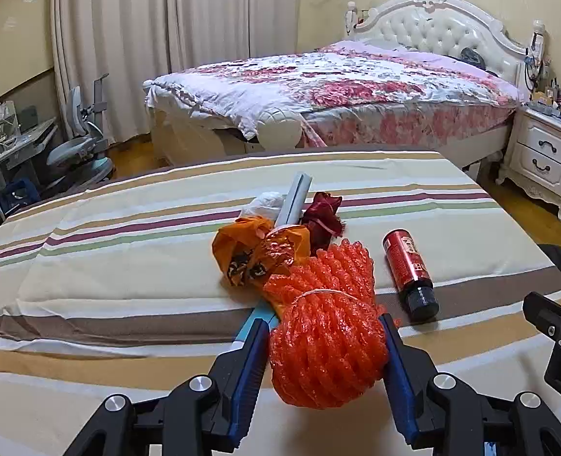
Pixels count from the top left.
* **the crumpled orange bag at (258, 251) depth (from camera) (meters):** 0.184
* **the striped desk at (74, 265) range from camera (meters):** 0.249
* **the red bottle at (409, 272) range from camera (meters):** 0.181
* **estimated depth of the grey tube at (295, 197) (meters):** 0.236
